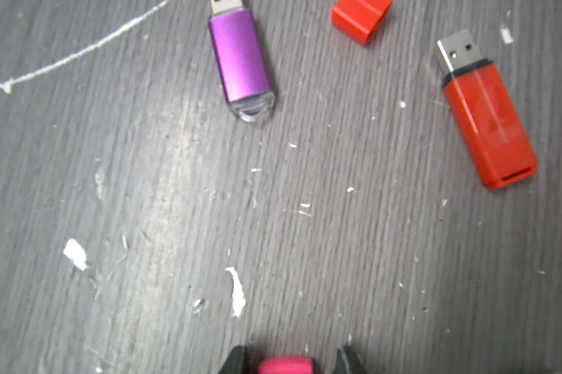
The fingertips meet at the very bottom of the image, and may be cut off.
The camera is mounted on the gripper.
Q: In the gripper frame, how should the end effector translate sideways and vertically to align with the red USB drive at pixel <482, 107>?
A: right: 0.062 metres, then up: 0.070 metres
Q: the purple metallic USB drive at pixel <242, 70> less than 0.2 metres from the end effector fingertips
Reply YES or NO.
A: YES
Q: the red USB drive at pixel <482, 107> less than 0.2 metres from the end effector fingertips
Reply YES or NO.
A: YES
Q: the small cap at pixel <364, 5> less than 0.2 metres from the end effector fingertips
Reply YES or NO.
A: YES
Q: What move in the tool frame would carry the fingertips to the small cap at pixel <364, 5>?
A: right: 0.023 metres, then up: 0.100 metres, then forward: 0.057 metres
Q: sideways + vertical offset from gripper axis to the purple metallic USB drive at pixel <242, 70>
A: left: 0.020 metres, then up: 0.080 metres
